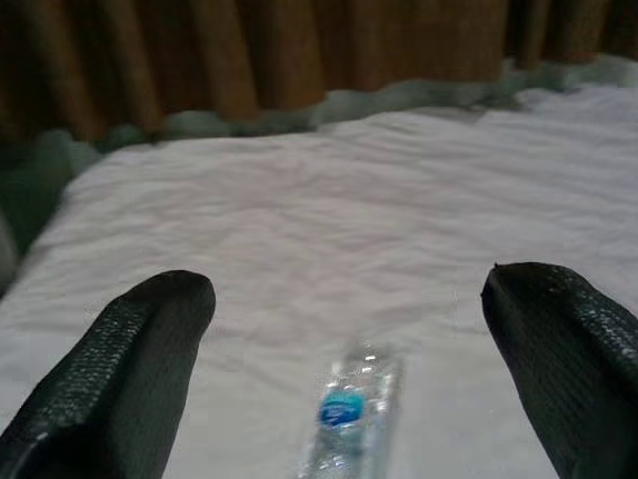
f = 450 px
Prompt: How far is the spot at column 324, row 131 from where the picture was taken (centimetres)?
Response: 100.8 centimetres.

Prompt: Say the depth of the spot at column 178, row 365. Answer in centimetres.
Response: 8.3 centimetres.

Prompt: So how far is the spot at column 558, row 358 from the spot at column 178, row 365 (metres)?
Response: 0.067 metres.

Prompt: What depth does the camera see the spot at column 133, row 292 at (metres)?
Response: 0.083 metres.

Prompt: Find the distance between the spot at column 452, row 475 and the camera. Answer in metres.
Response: 0.358 metres.

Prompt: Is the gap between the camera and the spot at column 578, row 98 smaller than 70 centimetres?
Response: No.

